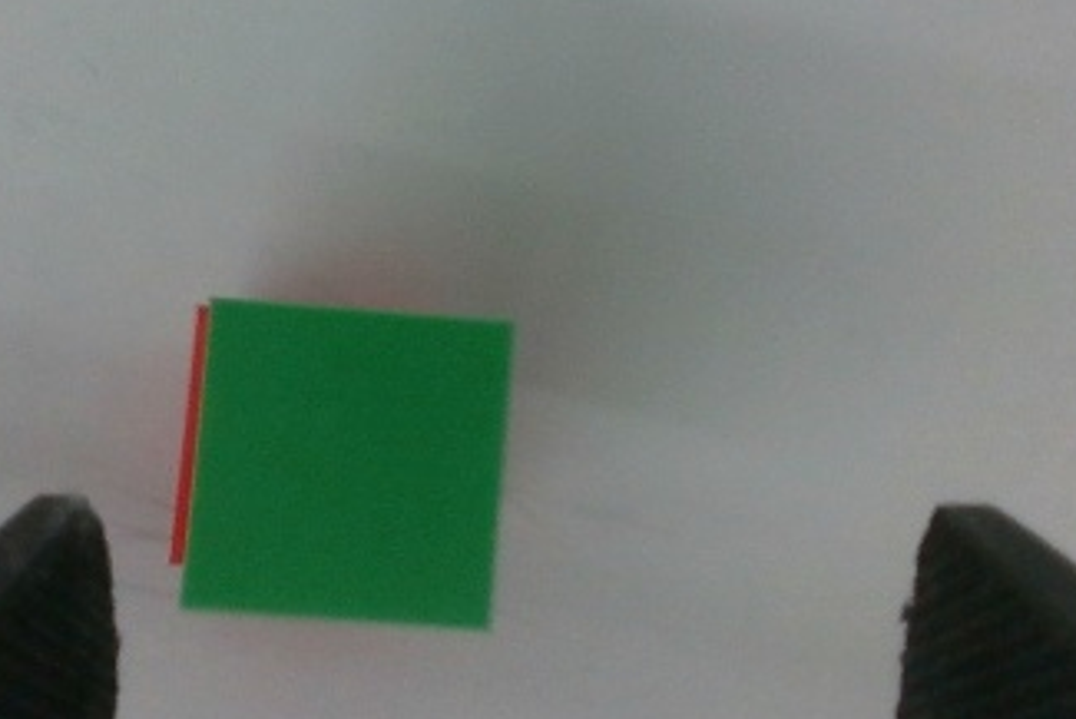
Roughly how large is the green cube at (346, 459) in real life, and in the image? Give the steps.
Real span ~ 4.9 cm
Opposite edges: (334, 618), (358, 311)
Apparent span = sqrt((358 - 334)**2 + (618 - 311)**2) = 308 px
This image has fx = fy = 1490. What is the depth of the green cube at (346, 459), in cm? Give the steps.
Distance from the camera = focal length * real span / apparent span = 1490 * 4.9 / 308 = 23.7 cm
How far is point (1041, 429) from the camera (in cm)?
34.4
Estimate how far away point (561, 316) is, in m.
0.343
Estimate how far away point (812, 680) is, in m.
0.332
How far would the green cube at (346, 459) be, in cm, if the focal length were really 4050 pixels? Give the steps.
Distance from the camera = focal length * real span / apparent span = 4050 * 4.9 / 308 = 64.4 cm
